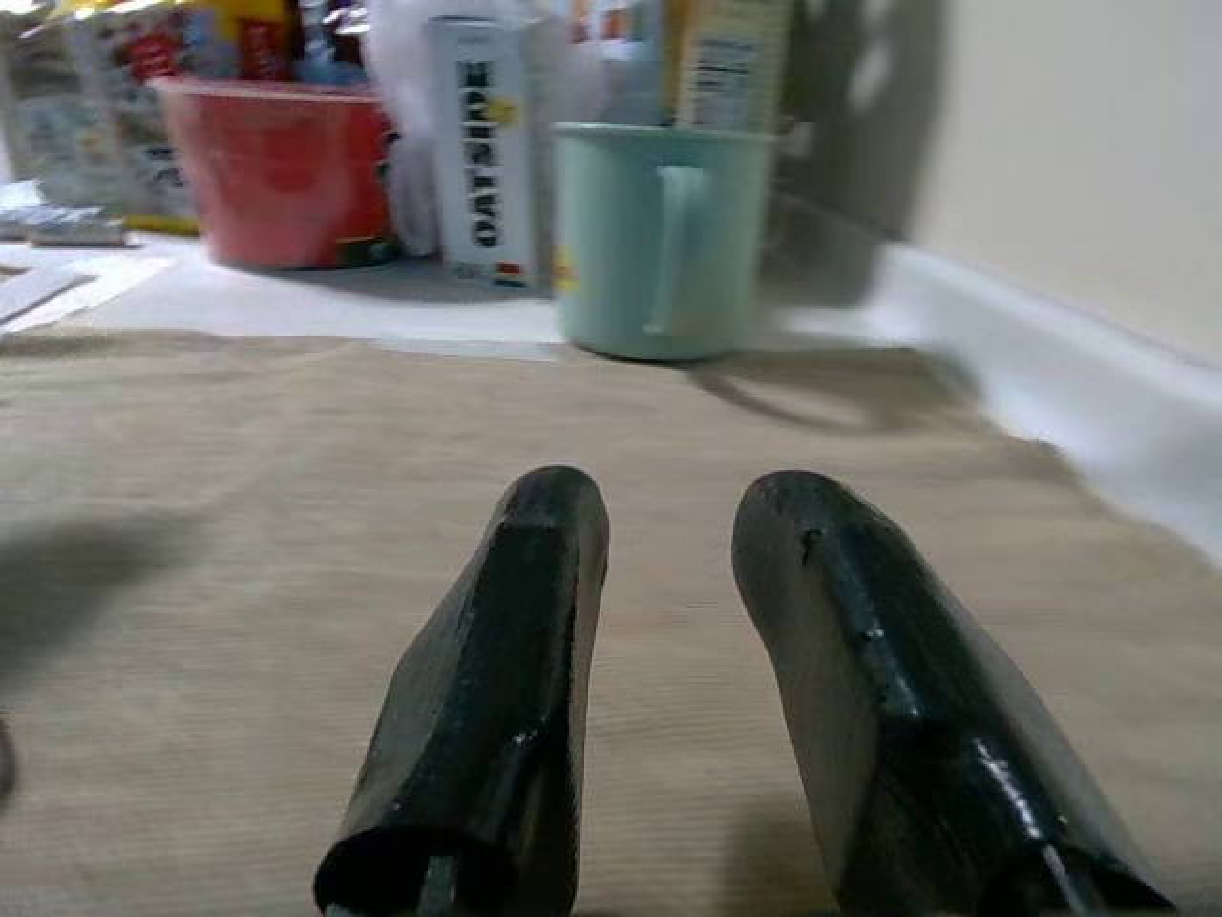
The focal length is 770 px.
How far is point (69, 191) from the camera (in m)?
0.47
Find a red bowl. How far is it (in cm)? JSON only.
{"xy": [273, 161], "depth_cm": 37.4}
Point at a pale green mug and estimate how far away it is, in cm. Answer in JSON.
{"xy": [659, 205], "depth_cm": 26.8}
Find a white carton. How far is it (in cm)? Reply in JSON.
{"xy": [489, 65], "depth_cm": 34.1}
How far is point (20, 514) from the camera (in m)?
0.18
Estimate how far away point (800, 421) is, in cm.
25.6
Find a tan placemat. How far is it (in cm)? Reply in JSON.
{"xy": [239, 520], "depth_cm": 17.9}
